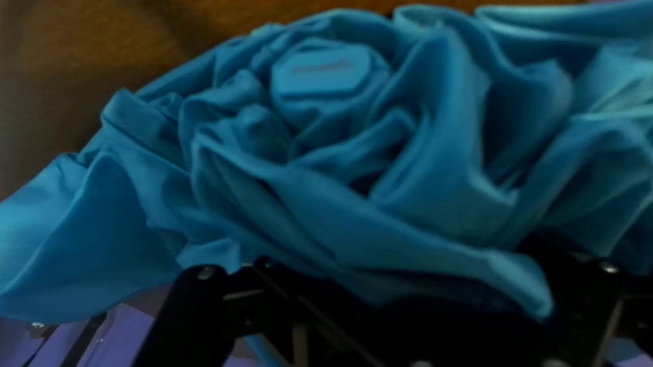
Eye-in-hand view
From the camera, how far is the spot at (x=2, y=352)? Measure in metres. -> Depth: 0.681m.
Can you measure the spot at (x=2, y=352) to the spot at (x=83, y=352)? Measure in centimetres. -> Estimated: 21.7cm.
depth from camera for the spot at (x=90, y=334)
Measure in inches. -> Close to 24.3in.
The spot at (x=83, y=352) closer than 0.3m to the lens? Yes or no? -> No.
